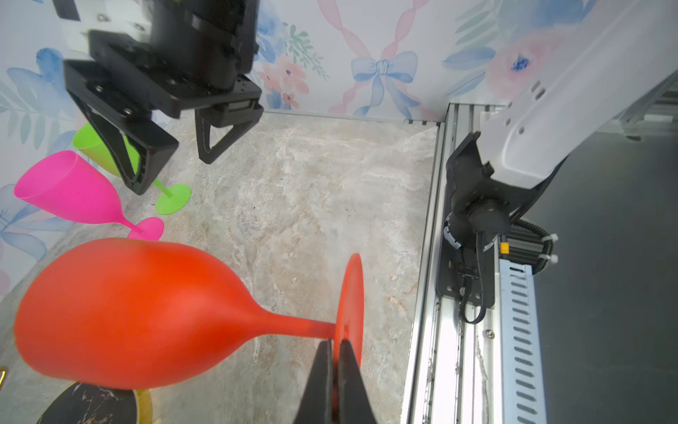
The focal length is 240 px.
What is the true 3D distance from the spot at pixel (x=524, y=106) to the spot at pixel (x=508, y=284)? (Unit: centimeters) 22.4 centimeters.
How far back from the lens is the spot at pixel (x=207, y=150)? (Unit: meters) 0.265 meters.
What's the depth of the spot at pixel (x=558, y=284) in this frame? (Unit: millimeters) 314 millimeters.
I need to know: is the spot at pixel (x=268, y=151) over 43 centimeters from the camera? Yes.
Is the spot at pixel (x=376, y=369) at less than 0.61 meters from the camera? Yes.
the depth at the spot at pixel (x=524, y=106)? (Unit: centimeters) 20.2 centimeters.
